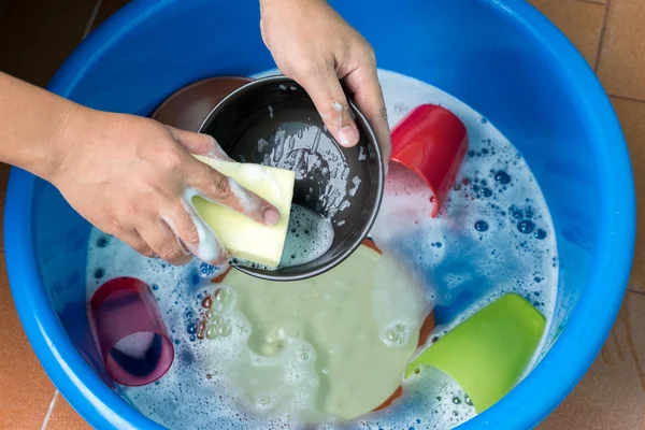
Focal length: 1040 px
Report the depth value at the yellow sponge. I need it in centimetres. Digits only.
74.3
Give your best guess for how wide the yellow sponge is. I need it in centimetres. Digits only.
7.1
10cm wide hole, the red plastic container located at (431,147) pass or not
yep
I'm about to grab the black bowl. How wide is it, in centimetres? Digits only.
15.8
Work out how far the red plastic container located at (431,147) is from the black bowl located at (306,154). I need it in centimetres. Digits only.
12.5
